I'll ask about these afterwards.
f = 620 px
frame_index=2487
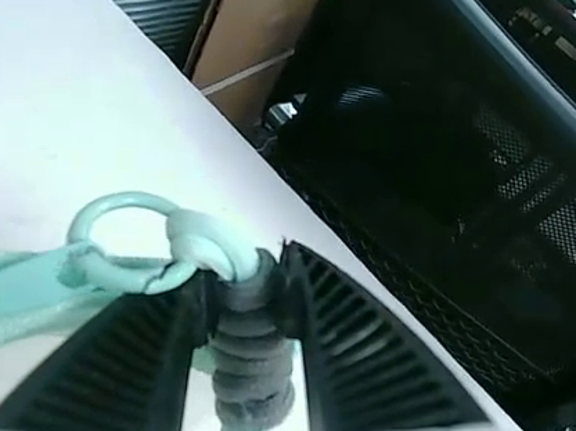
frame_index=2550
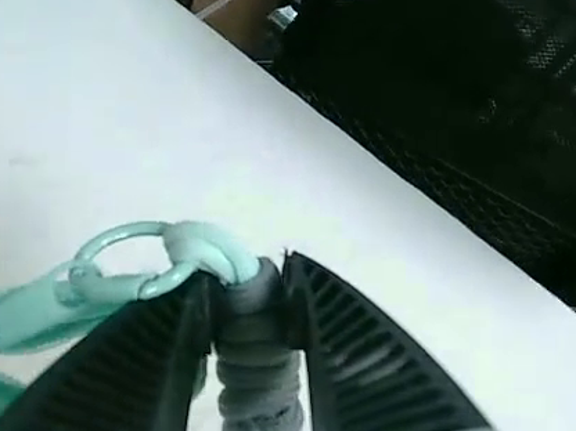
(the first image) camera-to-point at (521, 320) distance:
63.0 cm.
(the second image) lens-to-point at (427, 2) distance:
51.4 cm.
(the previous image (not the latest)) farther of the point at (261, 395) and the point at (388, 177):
The point at (388, 177).
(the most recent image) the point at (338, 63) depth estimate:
63.7 cm.
